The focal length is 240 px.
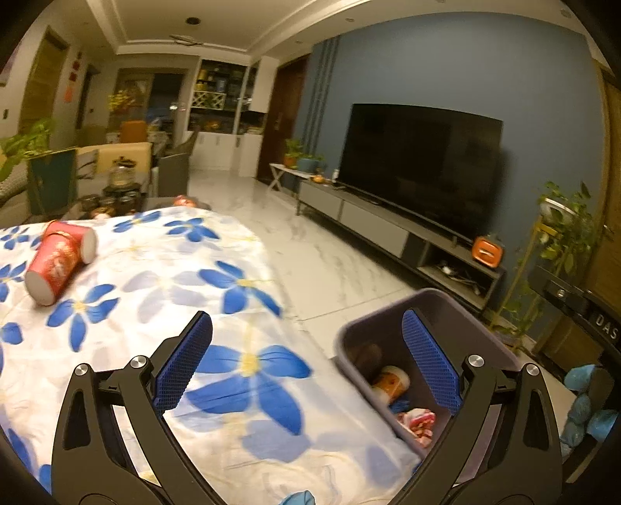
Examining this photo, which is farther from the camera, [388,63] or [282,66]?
[282,66]

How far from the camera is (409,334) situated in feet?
0.318

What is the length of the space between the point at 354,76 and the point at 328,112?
0.588 metres

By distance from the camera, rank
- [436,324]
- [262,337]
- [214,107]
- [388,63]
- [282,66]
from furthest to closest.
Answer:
[214,107], [282,66], [388,63], [436,324], [262,337]

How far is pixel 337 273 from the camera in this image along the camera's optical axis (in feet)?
4.970

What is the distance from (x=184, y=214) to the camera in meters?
0.405

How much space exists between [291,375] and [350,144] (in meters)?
2.239

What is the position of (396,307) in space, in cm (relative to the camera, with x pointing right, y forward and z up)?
(11.5, 29.2, -7.9)

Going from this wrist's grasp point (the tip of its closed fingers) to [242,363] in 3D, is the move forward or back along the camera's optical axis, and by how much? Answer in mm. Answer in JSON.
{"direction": "forward", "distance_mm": 32}

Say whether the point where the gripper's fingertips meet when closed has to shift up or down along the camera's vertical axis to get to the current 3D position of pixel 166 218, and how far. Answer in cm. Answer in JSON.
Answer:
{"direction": "up", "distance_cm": 9.0}

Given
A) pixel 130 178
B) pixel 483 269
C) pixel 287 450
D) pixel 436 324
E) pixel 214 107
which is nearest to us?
pixel 287 450

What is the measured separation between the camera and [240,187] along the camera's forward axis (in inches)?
131.72

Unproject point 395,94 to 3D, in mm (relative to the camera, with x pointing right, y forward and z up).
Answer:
(798, 1746, 1415)

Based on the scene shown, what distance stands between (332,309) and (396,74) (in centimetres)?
214.1

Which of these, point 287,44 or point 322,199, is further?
point 287,44

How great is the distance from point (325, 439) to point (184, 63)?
18.135 ft

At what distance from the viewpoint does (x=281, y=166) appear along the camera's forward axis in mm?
2922

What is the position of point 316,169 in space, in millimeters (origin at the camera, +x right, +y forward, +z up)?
(84, 2615, 898)

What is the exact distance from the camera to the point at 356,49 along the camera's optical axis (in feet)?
6.561

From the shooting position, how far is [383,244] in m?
1.577

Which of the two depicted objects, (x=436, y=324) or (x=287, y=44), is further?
(x=287, y=44)

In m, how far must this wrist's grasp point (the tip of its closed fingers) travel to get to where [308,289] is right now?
1.175

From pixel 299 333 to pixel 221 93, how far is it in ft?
17.201

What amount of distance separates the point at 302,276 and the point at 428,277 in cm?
76.1

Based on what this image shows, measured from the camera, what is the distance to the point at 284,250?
168.1 centimetres

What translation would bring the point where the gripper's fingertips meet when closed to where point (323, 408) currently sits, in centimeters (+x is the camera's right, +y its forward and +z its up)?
(1.1, 1.8, -8.6)

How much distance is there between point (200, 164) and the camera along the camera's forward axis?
432.7cm
